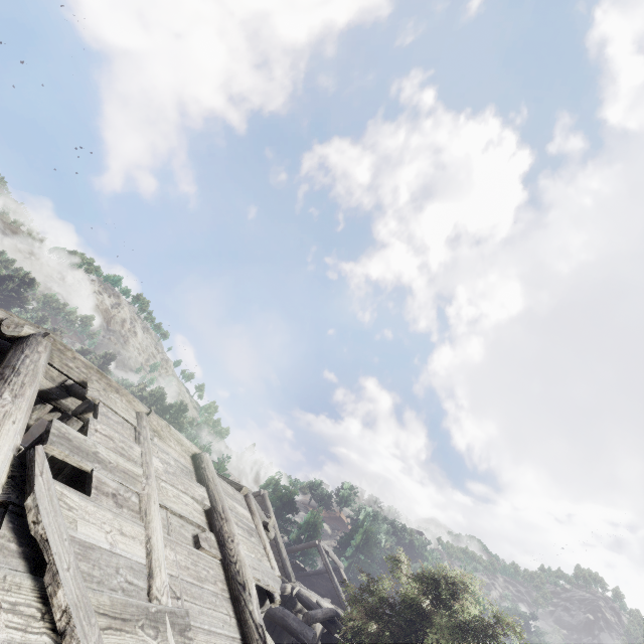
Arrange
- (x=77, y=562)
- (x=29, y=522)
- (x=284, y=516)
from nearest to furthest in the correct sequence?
1. (x=29, y=522)
2. (x=77, y=562)
3. (x=284, y=516)

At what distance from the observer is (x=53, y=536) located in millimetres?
3328

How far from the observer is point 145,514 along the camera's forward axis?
5.14 meters

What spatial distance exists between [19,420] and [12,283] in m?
78.3

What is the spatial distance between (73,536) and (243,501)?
638cm

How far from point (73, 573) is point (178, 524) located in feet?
9.04

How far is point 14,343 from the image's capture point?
5.72 m

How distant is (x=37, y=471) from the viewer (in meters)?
3.65

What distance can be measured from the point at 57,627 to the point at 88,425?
3.28 m

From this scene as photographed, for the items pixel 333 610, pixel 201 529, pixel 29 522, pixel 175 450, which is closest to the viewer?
pixel 29 522

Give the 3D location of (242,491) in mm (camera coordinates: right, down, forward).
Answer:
(-2492, 5282, 10031)

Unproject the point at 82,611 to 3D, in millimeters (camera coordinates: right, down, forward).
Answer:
(-2322, 2799, 3115)

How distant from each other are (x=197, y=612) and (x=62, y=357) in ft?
16.4

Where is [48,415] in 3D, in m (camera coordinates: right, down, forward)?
(-9.65, 3.29, 11.38)

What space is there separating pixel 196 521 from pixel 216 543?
62cm

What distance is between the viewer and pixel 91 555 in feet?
12.5

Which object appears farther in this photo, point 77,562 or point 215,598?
point 215,598

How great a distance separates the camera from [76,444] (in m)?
4.95

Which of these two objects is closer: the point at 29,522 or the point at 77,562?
the point at 29,522

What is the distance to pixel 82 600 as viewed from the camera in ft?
10.5

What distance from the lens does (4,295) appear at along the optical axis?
61125 mm

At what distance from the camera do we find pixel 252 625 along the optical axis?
5262 mm
